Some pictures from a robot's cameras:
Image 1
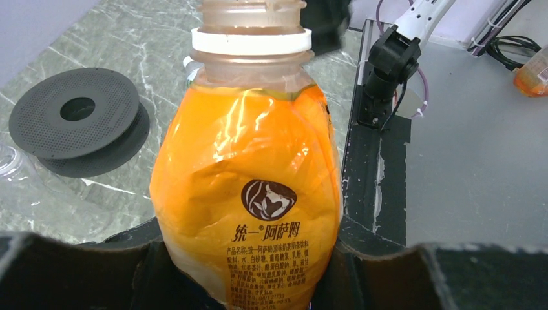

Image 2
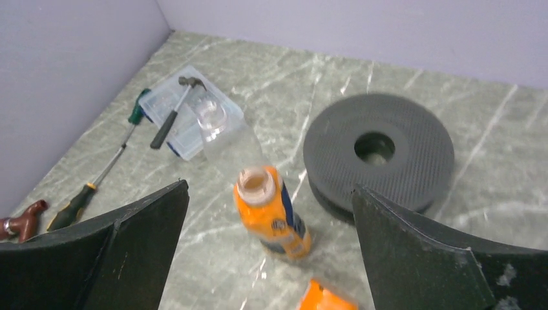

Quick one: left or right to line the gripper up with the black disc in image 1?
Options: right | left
left
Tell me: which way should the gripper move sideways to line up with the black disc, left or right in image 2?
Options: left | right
right
